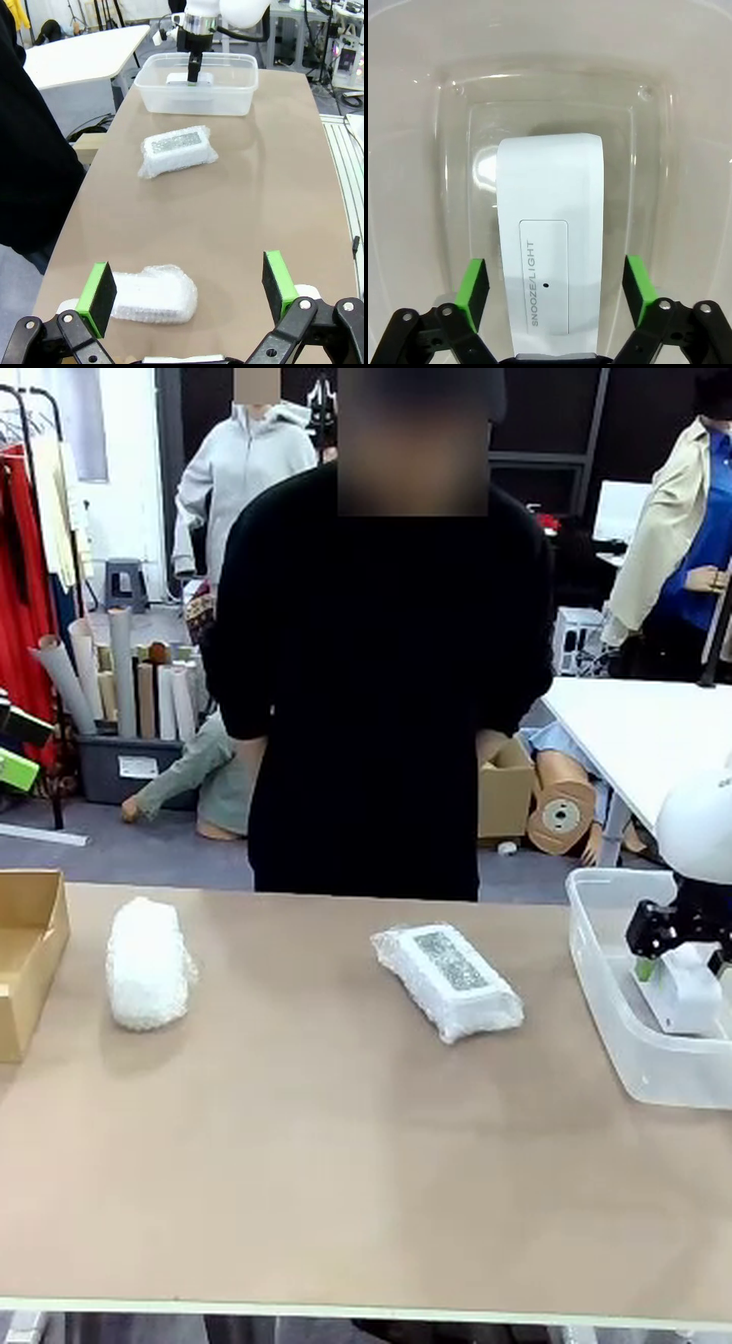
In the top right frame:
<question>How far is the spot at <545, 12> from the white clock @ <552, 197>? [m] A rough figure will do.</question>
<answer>0.08 m</answer>
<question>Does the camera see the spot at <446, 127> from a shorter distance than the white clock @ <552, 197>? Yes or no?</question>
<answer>No</answer>
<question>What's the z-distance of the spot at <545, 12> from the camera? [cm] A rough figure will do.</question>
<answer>11 cm</answer>
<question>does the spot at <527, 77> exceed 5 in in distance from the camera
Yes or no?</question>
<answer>Yes</answer>
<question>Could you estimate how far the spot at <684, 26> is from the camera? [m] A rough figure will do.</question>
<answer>0.10 m</answer>
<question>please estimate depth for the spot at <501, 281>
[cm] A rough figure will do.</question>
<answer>21 cm</answer>
